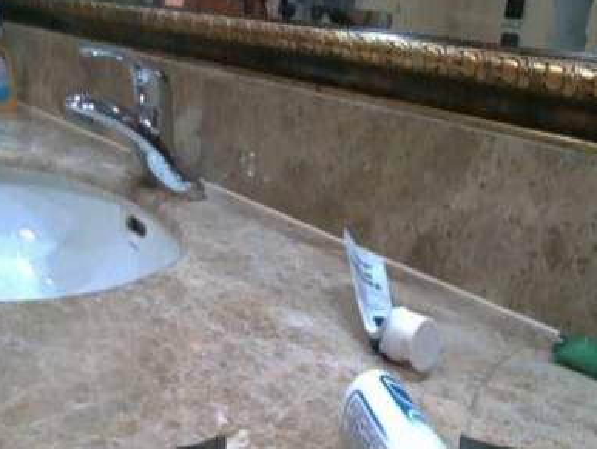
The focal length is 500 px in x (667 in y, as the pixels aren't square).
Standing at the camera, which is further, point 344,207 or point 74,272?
point 344,207

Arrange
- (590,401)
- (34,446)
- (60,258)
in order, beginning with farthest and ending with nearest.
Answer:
(60,258) > (590,401) > (34,446)

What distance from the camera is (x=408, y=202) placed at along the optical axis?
0.539 m

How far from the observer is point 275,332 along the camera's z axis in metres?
0.388

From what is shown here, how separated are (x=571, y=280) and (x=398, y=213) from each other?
0.181 m

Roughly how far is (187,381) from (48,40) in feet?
2.961

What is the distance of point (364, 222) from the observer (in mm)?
580

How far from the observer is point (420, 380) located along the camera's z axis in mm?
352

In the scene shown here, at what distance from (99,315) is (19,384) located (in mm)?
83

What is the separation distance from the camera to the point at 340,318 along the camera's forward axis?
0.423 meters

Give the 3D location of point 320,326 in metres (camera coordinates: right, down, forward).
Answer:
(0.018, 0.063, 0.407)

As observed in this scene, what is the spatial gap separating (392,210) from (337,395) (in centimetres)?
26.0

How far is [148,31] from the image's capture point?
821 millimetres

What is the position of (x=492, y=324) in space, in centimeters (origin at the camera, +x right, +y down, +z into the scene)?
(17.8, 6.9, 44.7)

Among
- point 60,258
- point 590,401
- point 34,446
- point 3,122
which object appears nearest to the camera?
point 34,446

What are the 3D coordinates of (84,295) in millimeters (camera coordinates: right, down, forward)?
(-173, 44, 408)

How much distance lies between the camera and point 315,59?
1.957 feet

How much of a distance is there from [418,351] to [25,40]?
3.508 ft

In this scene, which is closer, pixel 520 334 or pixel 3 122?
pixel 520 334

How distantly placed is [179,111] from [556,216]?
1.806 feet

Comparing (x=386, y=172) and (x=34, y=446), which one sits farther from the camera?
(x=386, y=172)

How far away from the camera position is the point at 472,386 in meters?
0.352

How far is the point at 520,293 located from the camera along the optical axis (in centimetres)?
46.7
